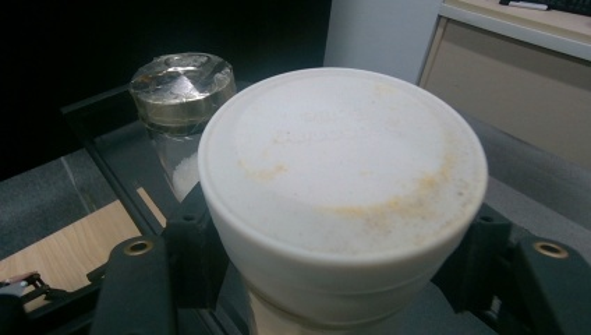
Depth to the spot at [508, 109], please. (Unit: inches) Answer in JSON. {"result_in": 49.8}
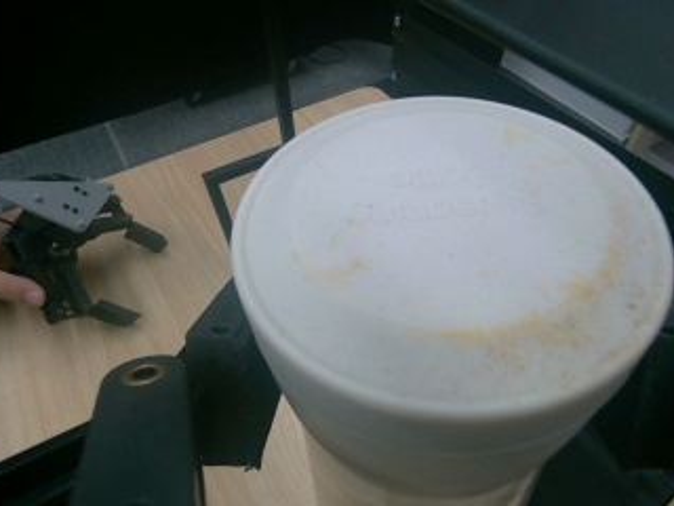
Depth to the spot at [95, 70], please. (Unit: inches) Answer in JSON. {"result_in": 50.6}
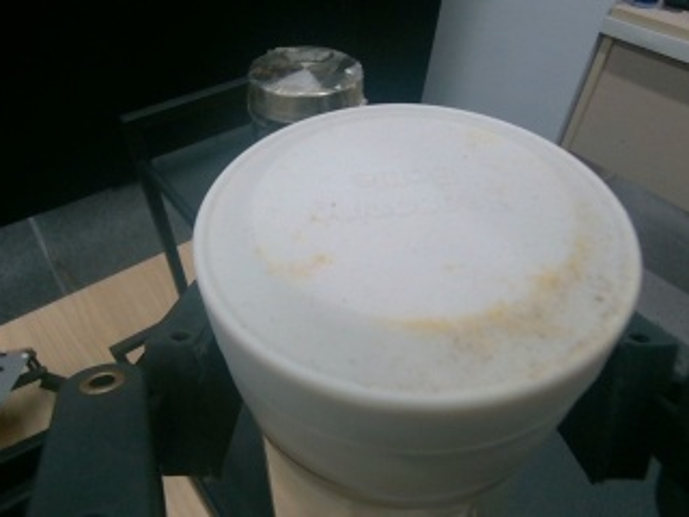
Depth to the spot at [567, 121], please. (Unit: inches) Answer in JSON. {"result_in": 57.1}
